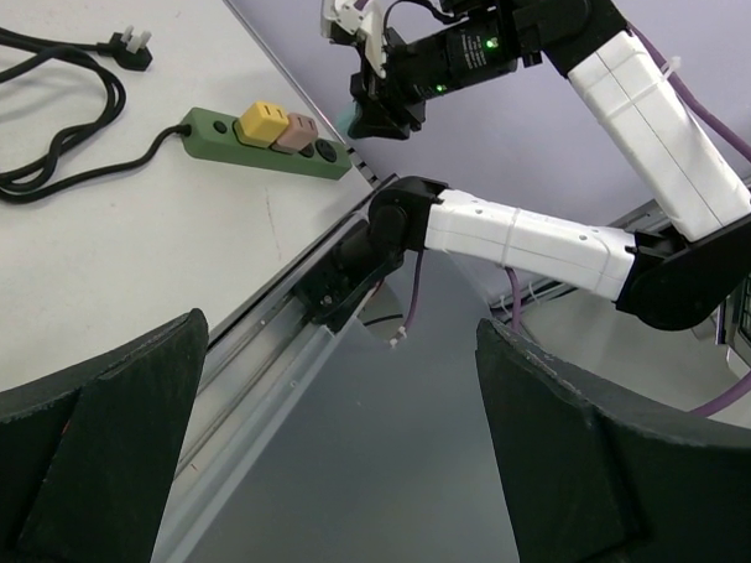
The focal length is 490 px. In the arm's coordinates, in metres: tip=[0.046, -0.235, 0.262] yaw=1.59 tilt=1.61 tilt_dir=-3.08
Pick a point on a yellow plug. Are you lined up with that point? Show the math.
Yellow plug: pixel (264, 123)
Going straight down, the gripper lands at: (51, 503)
Error right in the image ≈ 0.031 m
Error up in the image ≈ 0.370 m
Image right, in the arm's axes = (cos(yaw), sin(yaw)) = (cos(1.59), sin(1.59)) = (-0.019, 1.000)
Image up, in the arm's axes = (-sin(yaw), cos(yaw)) = (-1.000, -0.019)
Move = error right × image right + error up × image up = 0.031 × (-0.019, 1.000) + 0.370 × (-1.000, -0.019) = (-0.371, 0.024) m
New position = tip + move = (0.046, -0.235) + (-0.371, 0.024) = (-0.325, -0.211) m
Length of the move = √((-0.371)² + 0.024²) = 0.372 m
Lined up (within 0.02 m)? 0.372 ≥ 0.02, so no
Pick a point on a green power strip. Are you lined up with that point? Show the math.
Green power strip: pixel (210, 141)
Going straight down, the gripper lands at: (51, 503)
Error right in the image ≈ -0.001 m
Error up in the image ≈ 0.345 m
Image right, in the arm's axes = (cos(yaw), sin(yaw)) = (cos(1.59), sin(1.59)) = (-0.019, 1.000)
Image up, in the arm's axes = (-sin(yaw), cos(yaw)) = (-1.000, -0.019)
Move = error right × image right + error up × image up = -0.001 × (-0.019, 1.000) + 0.345 × (-1.000, -0.019) = (-0.345, -0.008) m
New position = tip + move = (0.046, -0.235) + (-0.345, -0.008) = (-0.299, -0.243) m
Length of the move = √((-0.345)² + (-0.008)²) = 0.345 m
Lined up (within 0.02 m)? 0.345 ≥ 0.02, so no
